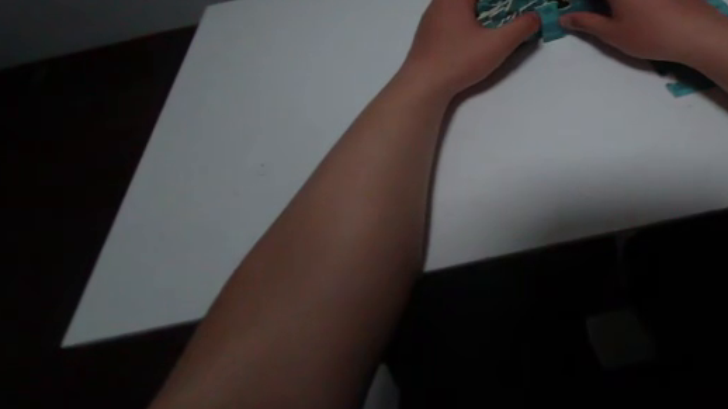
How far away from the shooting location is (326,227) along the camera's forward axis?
0.30 metres

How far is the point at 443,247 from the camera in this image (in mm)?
330

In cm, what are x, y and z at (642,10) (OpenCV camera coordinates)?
(17.8, -16.1, 22.6)

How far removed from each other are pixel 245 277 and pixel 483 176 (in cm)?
15.5

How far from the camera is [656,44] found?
0.763ft

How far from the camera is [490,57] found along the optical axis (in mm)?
302

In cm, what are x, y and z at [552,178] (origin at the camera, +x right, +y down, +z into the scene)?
(12.7, -1.5, 30.2)

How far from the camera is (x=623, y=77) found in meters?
0.29

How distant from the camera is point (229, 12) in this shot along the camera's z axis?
1.791 ft

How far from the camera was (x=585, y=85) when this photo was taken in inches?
12.05

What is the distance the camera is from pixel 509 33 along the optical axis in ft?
0.96

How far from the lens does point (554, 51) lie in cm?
32.9

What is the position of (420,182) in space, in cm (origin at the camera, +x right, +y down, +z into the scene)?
(3.6, -1.6, 32.3)

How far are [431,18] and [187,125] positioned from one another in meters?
0.28
